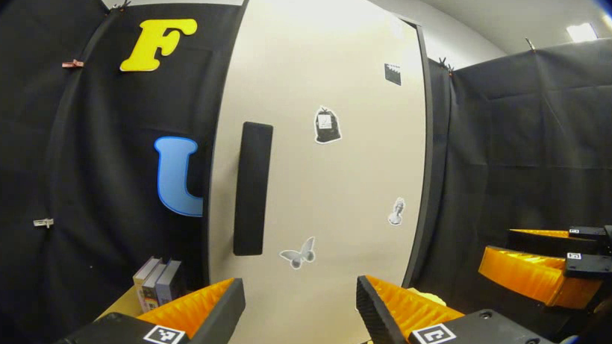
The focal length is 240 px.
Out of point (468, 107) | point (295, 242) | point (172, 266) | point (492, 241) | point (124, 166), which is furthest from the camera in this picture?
point (468, 107)

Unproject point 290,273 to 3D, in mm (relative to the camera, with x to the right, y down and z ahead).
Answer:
(-20, 161, 306)

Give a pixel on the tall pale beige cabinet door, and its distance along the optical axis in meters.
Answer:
[330,120], 0.318 meters

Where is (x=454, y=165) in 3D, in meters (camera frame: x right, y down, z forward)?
(0.749, -0.033, 1.035)

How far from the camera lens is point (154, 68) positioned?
0.686 meters

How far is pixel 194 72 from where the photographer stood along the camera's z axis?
28.95 inches

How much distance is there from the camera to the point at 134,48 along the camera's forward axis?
0.649m

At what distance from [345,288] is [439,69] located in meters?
1.303

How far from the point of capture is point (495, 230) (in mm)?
803

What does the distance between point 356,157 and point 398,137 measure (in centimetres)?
8.8

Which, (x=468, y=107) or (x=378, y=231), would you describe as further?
(x=468, y=107)

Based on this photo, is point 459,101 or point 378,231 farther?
point 459,101

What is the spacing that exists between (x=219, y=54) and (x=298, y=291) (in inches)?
35.14

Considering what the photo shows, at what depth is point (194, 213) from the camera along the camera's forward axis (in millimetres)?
729

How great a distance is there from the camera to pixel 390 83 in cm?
34.7

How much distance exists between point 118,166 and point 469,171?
1.482m

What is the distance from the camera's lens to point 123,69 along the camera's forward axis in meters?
0.640

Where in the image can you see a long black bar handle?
(253, 188)

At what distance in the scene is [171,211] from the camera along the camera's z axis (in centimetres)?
70.8
